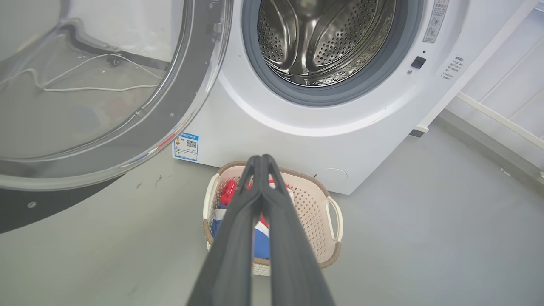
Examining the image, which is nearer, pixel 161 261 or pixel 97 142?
pixel 97 142

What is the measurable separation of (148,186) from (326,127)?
1.712 ft

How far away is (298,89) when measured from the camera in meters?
0.501

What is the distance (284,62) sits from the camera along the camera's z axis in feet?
2.670

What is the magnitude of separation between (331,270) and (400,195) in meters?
0.490

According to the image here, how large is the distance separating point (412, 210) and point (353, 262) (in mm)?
390

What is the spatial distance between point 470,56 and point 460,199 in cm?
83.2

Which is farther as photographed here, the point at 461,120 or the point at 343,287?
the point at 461,120

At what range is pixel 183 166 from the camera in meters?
0.665

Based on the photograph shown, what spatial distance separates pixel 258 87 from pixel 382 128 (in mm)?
328

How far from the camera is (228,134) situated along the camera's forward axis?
565 millimetres

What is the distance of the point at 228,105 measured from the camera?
0.503 metres

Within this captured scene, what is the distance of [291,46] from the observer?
771 millimetres

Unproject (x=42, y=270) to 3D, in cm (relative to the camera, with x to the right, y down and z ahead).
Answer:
(-46.2, 25.3, 39.3)

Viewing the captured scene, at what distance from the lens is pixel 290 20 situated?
713 mm

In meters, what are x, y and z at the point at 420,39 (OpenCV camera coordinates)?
(0.300, -0.213, 0.401)

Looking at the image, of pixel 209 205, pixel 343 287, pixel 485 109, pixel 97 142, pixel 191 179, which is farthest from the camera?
pixel 485 109

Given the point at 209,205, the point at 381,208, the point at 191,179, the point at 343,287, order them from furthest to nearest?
1. the point at 381,208
2. the point at 191,179
3. the point at 343,287
4. the point at 209,205

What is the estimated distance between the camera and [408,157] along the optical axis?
1071mm

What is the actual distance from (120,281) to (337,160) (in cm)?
59.5

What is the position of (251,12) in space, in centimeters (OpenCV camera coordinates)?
(-3.4, -25.5, 39.0)

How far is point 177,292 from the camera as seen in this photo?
0.432 meters

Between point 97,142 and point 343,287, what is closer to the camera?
point 97,142
